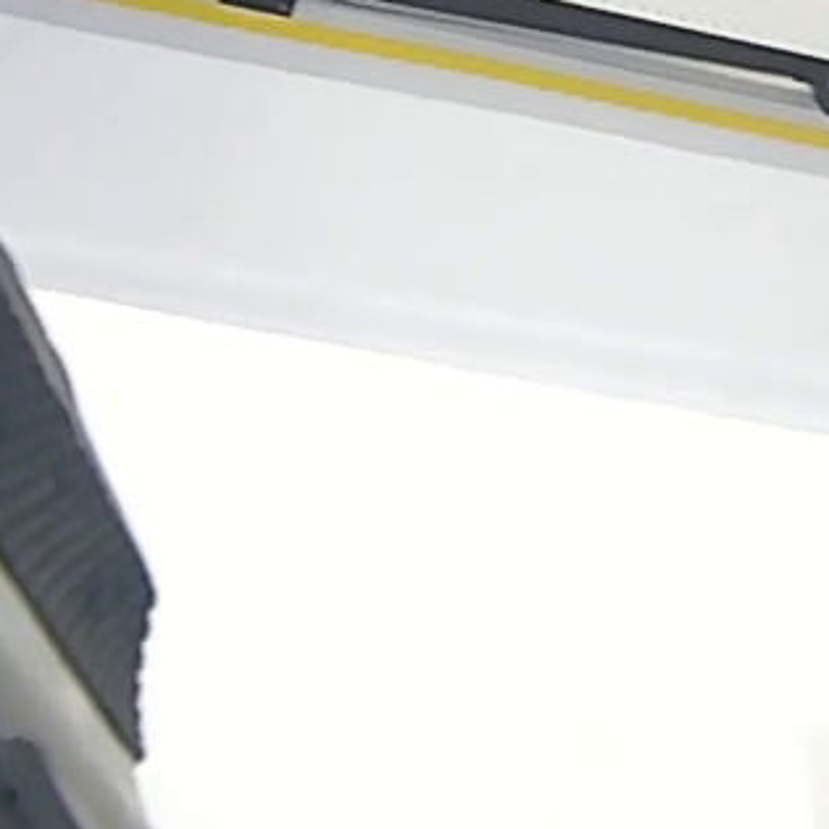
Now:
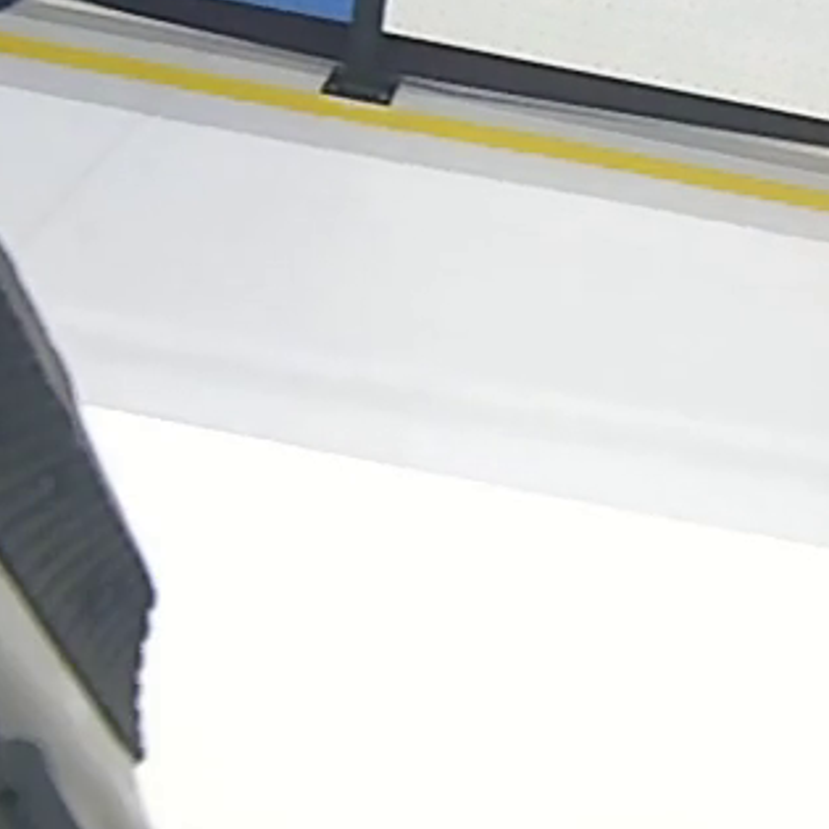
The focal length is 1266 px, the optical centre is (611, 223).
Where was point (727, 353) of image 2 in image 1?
[636, 268]
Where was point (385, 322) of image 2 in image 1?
[294, 236]
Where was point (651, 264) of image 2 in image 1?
[559, 180]
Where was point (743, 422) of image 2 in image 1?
[653, 334]
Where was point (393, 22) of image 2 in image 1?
out of view
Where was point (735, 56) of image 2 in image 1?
out of view
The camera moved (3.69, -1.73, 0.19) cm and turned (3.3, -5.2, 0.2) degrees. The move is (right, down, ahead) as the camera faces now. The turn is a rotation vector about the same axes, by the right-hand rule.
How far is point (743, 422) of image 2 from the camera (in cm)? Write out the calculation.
In image 1: (653, 334)
Lens distortion: small
Corrected for the turn = (653, 334) rotated by (-3.3, 5.2, -0.2) degrees = (770, 409)
Parallax in x = 770 - 743 = 27 px
Pixels from centre = 770 - 611 = 159 px
Depth = (focal length * move right - pixels from centre * move ahead) / parallax = (1266 * 3.69 - 159 * 0.19) / 27 = (4671.54 - 30.21) / 27 = 4641.33 / 27 = 171.9 cm
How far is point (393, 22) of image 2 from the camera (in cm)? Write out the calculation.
In image 1: out of view, so can't triangulate
Depth: about 243.0 cm
